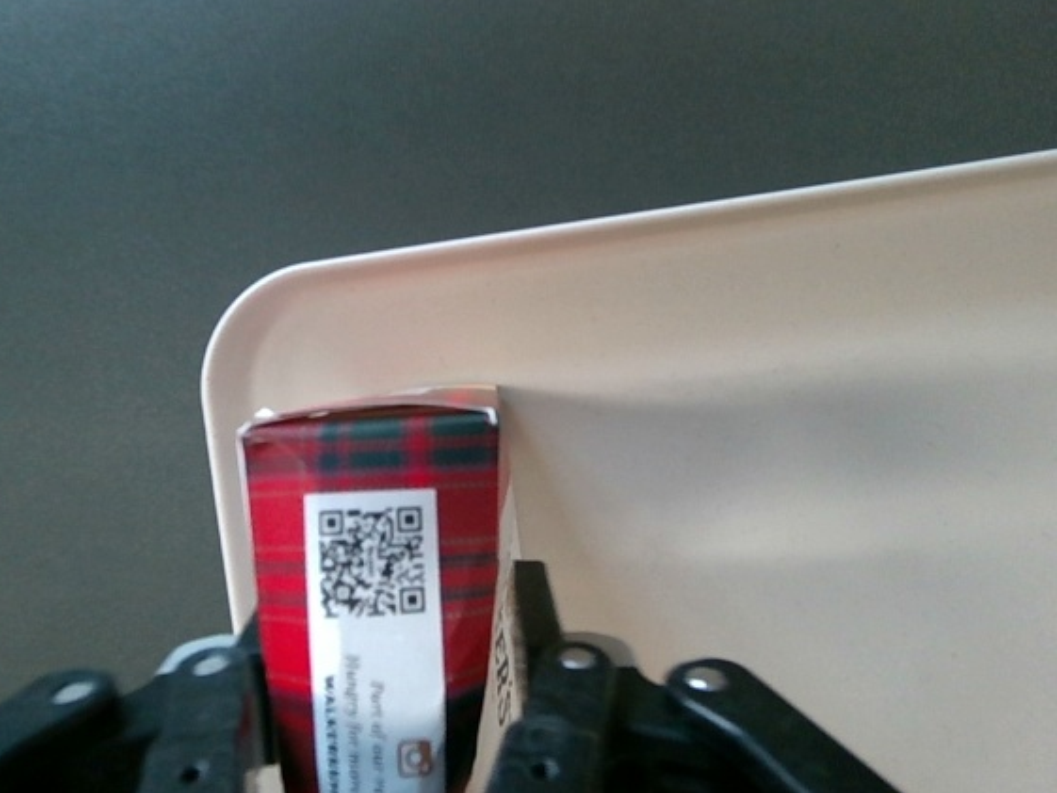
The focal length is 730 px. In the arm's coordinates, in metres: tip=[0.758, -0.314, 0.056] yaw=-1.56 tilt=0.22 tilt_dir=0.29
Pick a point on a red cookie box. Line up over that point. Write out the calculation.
Red cookie box: pixel (375, 599)
Spot straight below the gripper: (405, 588)
Error right in the image ≈ 0.004 m
Error up in the image ≈ 0.016 m
Image right, in the arm's axes = (cos(yaw), sin(yaw)) = (cos(-1.56), sin(-1.56)) = (0.011, -1.000)
Image up, in the arm's axes = (-sin(yaw), cos(yaw)) = (1.000, 0.011)
Move = error right × image right + error up × image up = 0.004 × (0.011, -1.000) + 0.016 × (1.000, 0.011) = (0.016, -0.004) m
New position = tip + move = (0.758, -0.314) + (0.016, -0.004) = (0.774, -0.318) m
Distance to move = √(0.016² + (-0.004)²) = 0.016 m
Lined up before the move (within 0.02 m)? 0.016 < 0.02, so yes
